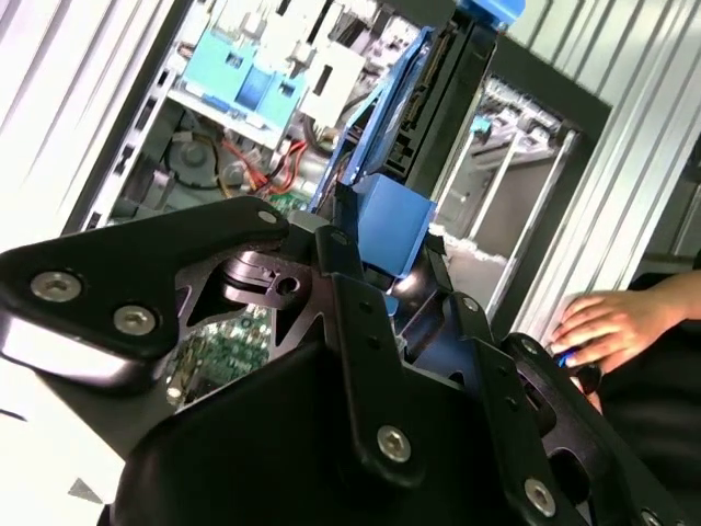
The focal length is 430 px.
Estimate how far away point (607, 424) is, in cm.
10.1
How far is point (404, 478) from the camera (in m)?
0.060
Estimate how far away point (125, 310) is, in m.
0.067
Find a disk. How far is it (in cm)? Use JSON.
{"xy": [389, 226], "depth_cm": 13.7}
